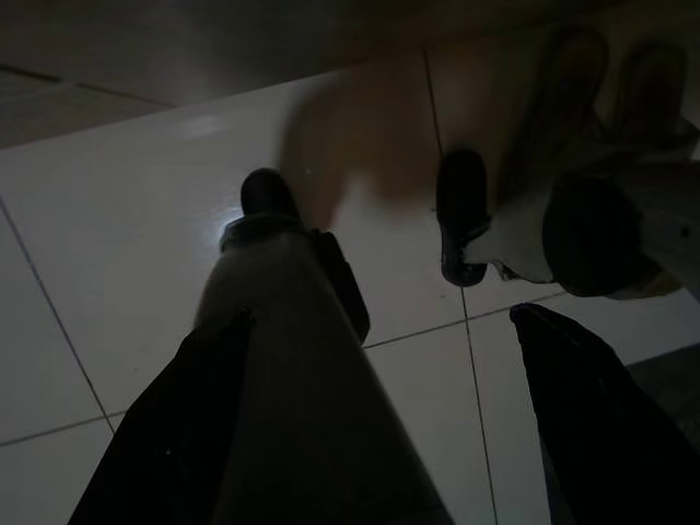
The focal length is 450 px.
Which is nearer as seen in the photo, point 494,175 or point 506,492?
point 494,175

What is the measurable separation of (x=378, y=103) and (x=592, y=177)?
1.068ft

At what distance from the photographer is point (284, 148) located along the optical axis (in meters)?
0.549

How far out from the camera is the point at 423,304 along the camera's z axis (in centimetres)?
63.9

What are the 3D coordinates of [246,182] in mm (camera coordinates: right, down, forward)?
(-131, -94, 539)

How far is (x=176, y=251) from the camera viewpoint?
1.922 feet

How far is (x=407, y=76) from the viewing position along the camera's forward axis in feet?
1.758

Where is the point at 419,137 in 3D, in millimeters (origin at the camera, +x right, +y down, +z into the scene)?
(82, -155, 564)

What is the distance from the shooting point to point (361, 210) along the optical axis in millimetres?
588

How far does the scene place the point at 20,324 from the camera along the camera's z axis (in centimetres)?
58.7

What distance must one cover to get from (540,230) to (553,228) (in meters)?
0.026

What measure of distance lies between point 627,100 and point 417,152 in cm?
26.9

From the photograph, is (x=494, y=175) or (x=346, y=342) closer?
(x=346, y=342)

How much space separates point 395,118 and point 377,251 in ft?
0.571

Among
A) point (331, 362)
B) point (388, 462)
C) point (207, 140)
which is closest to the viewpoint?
point (388, 462)

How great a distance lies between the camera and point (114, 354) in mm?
615

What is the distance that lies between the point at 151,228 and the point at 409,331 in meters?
0.381

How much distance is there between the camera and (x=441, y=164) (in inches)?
22.22

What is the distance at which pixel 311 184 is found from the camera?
0.571m

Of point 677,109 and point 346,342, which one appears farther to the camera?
point 677,109

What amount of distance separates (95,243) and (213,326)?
0.558 m

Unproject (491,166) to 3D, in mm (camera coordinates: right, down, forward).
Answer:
(179, -121, 581)

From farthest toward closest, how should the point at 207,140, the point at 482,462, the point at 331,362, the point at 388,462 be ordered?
the point at 482,462
the point at 207,140
the point at 331,362
the point at 388,462
